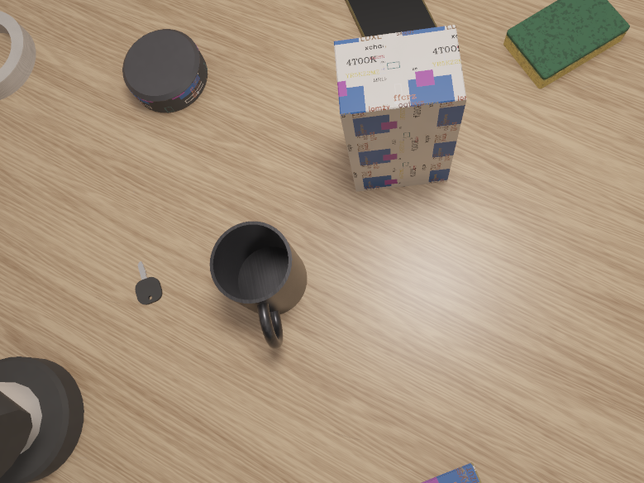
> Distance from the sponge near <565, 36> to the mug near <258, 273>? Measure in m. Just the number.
0.379
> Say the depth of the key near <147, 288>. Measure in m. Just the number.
0.590
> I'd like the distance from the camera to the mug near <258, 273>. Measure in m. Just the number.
0.579
